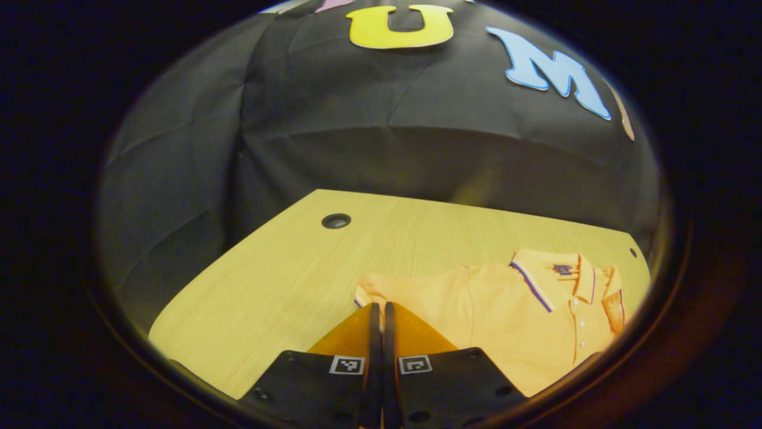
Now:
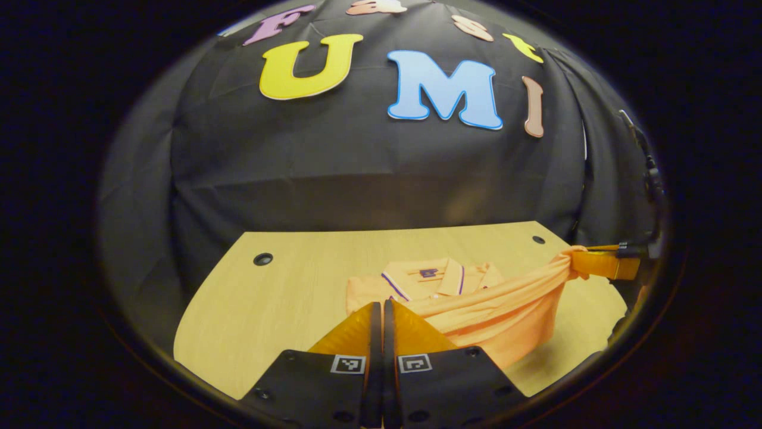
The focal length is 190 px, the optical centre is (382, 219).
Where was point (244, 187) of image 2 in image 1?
[326, 137]
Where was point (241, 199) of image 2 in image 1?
[319, 151]
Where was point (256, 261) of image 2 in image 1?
[325, 222]
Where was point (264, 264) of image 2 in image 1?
[336, 228]
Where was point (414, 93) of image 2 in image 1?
[527, 64]
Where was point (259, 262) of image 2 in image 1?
[329, 224]
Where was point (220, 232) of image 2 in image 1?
[286, 189]
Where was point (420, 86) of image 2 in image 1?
[531, 59]
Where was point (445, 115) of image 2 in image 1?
[563, 92]
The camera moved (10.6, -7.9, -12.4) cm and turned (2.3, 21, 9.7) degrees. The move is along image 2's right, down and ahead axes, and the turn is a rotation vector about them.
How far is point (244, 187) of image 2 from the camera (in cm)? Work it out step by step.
In image 1: (326, 137)
Lens distortion: too large to triangulate
Depth by eye: about 51.4 cm
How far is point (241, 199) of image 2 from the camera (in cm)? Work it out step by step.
In image 1: (319, 151)
Lens distortion: too large to triangulate
Depth by eye: about 52.8 cm
